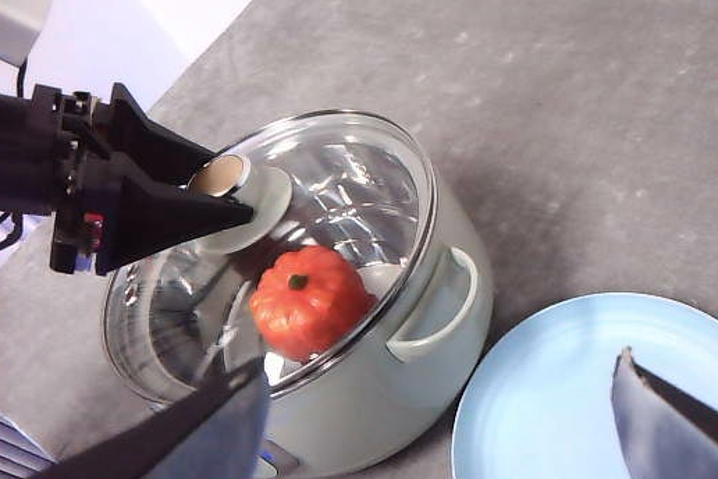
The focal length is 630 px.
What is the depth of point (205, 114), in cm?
82.0
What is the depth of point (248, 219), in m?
0.389
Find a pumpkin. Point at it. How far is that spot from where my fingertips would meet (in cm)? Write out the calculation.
Where the fingertips would meet: pixel (442, 372), depth ≈ 13.4 cm
Pumpkin: pixel (309, 302), depth ≈ 40.8 cm
Forward = object depth - fingertip depth = 40.8 - 13.4 = 27.4 cm
Right of the fingertips ≈ -8.6 cm
Down from the fingertips ≈ 0.7 cm
Straight-line distance = √(forward² + right² + down²) = √(27.4² + (-8.6)² + 0.7²) = 28.7 cm
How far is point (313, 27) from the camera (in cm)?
85.4
